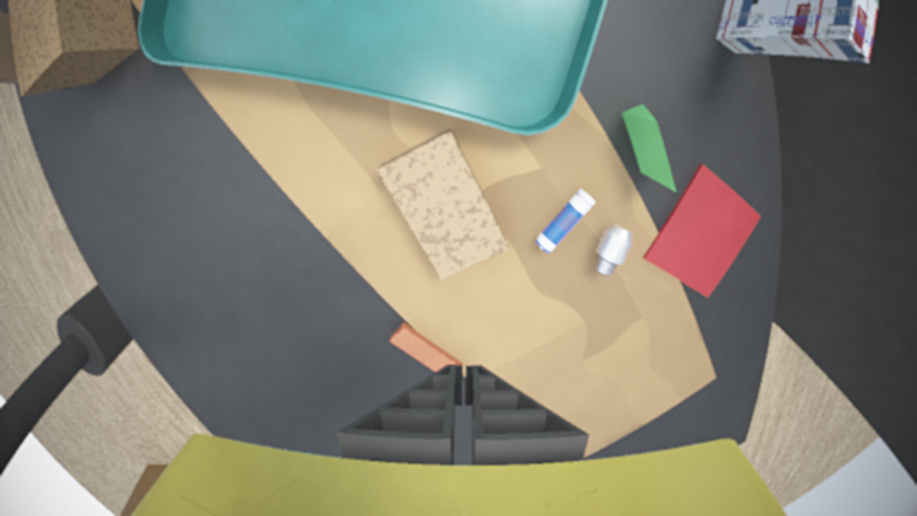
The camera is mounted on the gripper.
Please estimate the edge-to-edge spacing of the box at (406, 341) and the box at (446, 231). 6 centimeters
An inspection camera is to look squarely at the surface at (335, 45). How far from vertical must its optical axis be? 0°
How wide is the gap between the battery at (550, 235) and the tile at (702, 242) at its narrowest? 7 centimeters
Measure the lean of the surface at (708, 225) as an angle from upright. 90°
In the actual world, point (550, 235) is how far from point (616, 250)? 5 centimeters
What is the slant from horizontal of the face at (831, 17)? 90°
